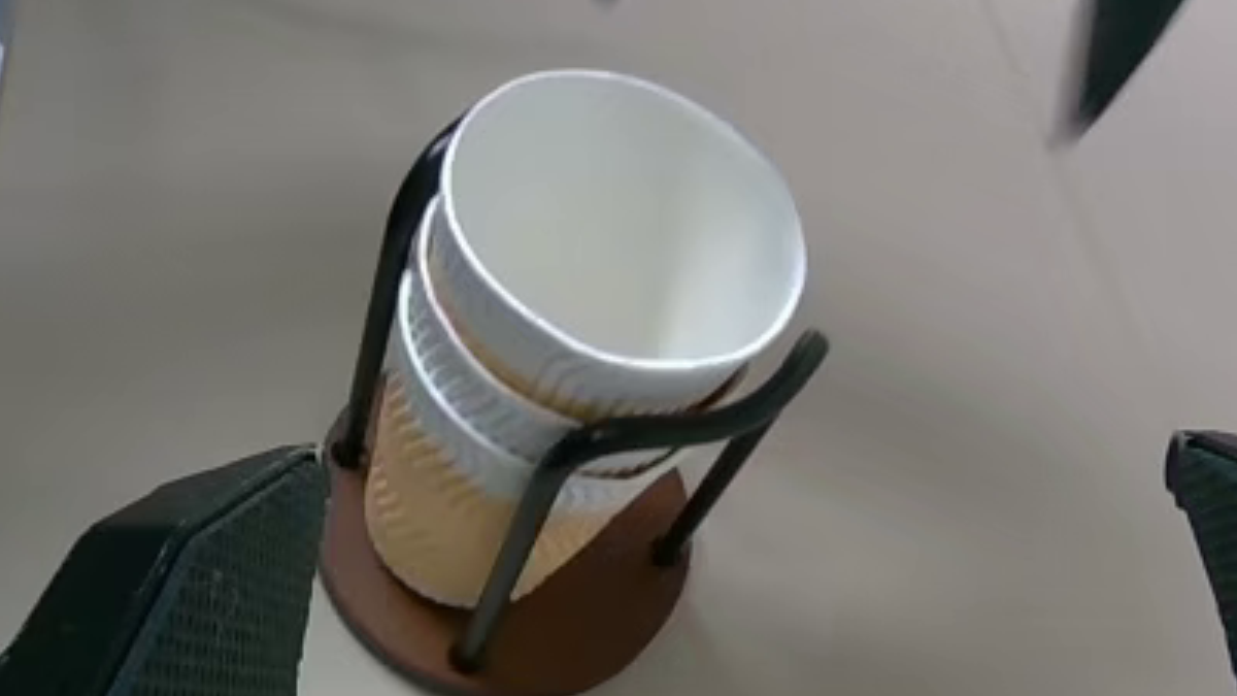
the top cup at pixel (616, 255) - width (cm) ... 6.8
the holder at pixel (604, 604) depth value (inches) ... 12.4
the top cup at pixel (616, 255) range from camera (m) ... 0.256
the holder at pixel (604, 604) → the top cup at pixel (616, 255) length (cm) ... 10.6
